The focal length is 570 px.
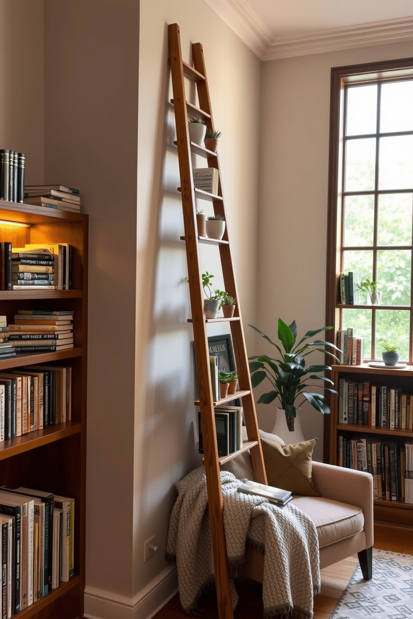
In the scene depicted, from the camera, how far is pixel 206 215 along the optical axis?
3188 mm

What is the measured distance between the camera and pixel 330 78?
12.9 feet

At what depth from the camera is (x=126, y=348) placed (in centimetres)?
248

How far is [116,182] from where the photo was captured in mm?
2502

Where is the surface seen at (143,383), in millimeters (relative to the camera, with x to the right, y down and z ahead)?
(-282, 334, 2545)

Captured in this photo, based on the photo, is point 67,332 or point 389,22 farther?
point 389,22

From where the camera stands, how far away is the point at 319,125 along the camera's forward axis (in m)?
3.97

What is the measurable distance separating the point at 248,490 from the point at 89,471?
2.42 ft

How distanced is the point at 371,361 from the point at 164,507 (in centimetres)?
192

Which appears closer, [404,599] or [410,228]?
[404,599]

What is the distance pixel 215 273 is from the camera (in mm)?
3309

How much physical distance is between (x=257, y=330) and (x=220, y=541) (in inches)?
60.9

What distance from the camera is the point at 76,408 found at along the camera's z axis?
258cm

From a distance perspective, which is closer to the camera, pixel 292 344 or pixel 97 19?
pixel 97 19

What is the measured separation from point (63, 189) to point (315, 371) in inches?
77.5

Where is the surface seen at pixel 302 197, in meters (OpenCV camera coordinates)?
(0.68, -0.80, 4.04)

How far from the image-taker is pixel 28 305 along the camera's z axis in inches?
104

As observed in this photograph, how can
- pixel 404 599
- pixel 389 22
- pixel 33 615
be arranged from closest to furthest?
1. pixel 33 615
2. pixel 404 599
3. pixel 389 22

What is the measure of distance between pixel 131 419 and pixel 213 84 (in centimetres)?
201

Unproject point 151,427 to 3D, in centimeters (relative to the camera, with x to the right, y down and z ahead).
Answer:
(-25, 55, 261)

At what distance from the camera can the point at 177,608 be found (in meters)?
2.65

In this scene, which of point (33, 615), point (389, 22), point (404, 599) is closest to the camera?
point (33, 615)

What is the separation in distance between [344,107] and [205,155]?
60.4 inches
